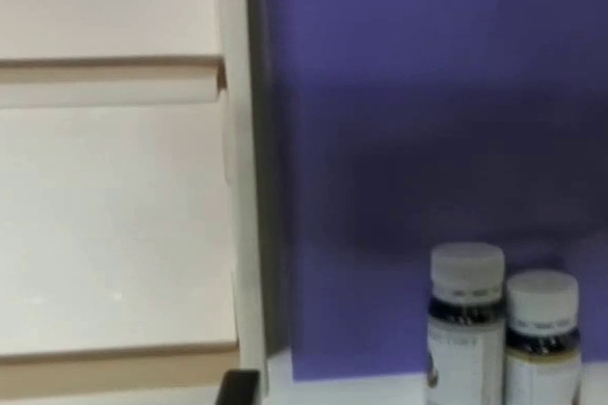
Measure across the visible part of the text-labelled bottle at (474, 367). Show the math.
Physical size: about 2.4 cm
Endpoints: (428, 366), (501, 369)
Apparent size = sqrt((501 - 428)^2 + (369 - 366)^2) = 73 px
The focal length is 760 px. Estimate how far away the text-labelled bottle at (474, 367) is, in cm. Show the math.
Depth = focal length * physical size / apparent size = 760 * 2.4 / 73 = 25.0 cm
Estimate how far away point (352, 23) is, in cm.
22.0
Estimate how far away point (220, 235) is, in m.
0.235
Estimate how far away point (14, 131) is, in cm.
21.9
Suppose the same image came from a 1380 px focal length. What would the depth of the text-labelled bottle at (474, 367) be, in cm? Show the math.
Depth = focal length * physical size / apparent size = 1380 * 2.4 / 73 = 45.4 cm
